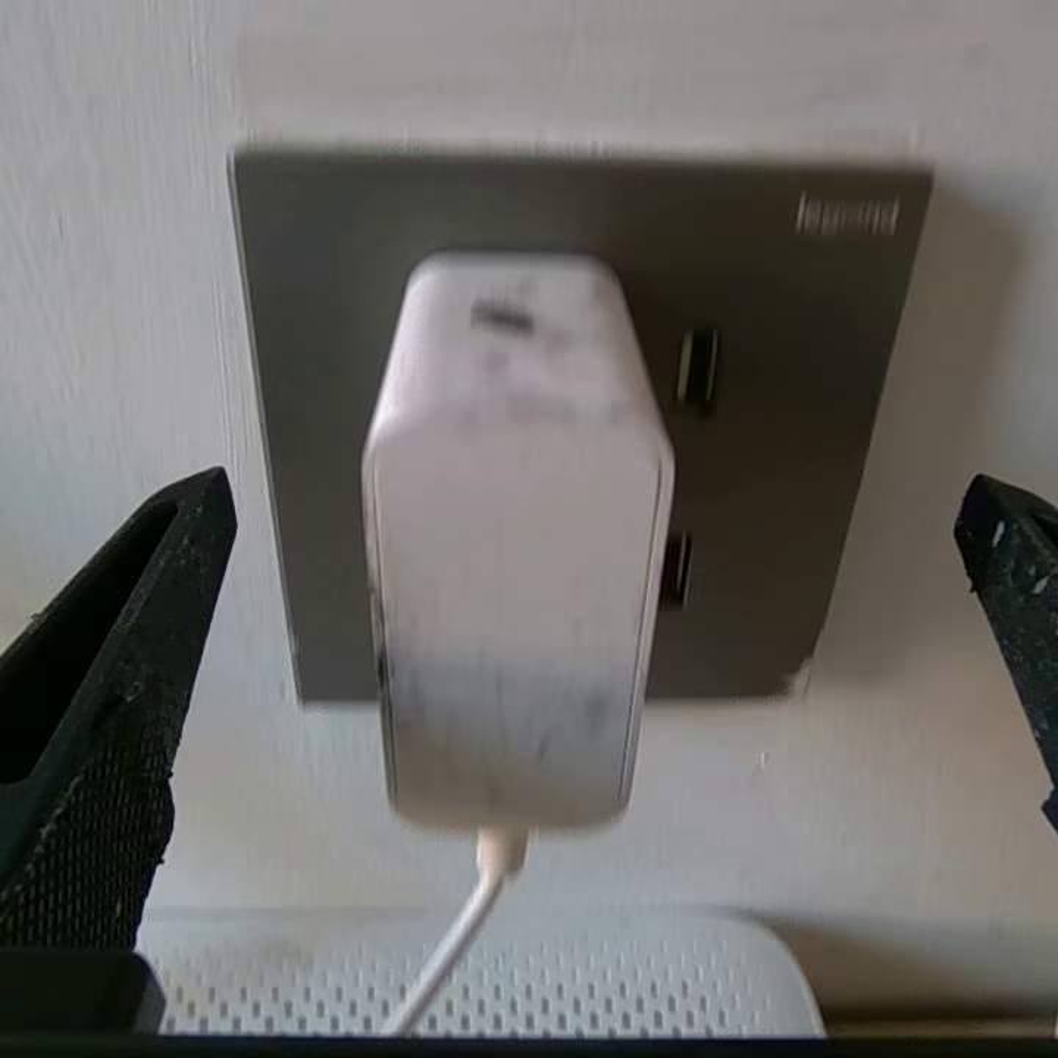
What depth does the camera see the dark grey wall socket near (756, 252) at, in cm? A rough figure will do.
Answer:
13 cm
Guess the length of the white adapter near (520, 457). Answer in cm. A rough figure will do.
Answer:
7 cm
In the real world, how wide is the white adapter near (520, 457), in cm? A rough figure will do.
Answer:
3 cm
